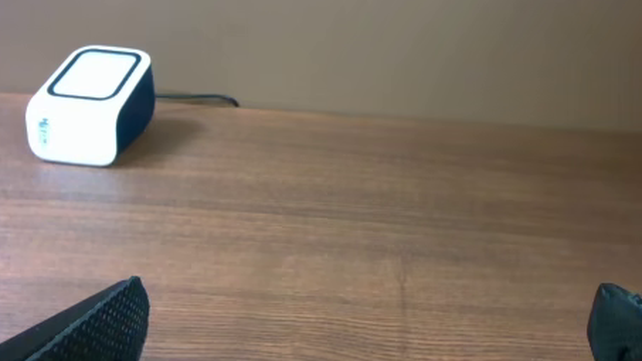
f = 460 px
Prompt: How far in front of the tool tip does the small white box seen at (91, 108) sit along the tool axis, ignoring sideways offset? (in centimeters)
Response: 34.0 cm

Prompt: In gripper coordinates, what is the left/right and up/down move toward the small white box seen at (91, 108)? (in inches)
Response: left: 10.7 in; down: 3.5 in

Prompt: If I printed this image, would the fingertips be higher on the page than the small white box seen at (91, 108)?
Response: no

